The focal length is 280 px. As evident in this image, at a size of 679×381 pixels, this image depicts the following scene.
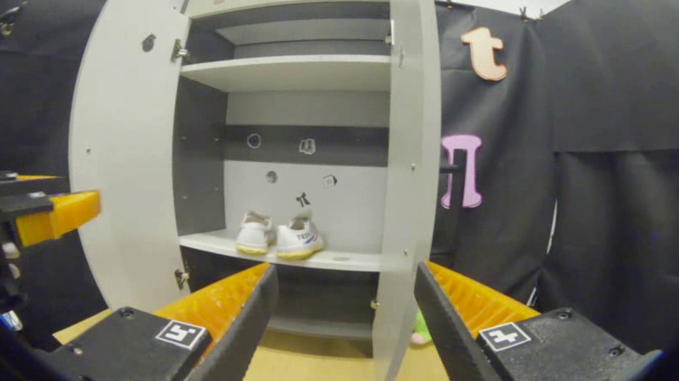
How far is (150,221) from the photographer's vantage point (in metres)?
0.460

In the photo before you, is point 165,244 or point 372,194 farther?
point 372,194

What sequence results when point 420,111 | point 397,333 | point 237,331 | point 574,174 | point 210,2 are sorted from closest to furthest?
point 237,331 → point 420,111 → point 397,333 → point 210,2 → point 574,174

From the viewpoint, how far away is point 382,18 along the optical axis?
0.513 metres

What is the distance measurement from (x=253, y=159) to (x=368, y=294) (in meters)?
0.563

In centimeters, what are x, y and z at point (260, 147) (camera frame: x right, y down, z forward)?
(-23.9, -14.5, 78.8)

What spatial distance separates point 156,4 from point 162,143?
0.341 m

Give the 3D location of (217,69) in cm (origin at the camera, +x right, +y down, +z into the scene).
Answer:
(-27.0, -29.3, 49.9)

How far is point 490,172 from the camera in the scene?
948 mm

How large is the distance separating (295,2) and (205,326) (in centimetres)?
61.4

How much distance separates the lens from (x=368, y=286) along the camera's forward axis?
2.547 feet

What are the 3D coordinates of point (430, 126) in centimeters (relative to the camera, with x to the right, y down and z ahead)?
(7.9, -6.1, 22.0)

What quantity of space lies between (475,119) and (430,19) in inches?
33.96

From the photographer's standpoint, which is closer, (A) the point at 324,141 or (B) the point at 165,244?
(B) the point at 165,244

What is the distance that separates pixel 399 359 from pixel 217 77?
28.59 inches

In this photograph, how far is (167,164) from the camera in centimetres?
51.0

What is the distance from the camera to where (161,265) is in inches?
19.14

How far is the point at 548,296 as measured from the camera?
88.5 cm

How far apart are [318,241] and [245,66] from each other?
462mm

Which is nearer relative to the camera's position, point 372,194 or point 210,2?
point 210,2

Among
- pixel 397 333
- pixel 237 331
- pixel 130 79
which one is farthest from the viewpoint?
pixel 130 79

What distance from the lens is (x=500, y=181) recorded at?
947 mm

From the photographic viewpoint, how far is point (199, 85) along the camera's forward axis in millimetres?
586
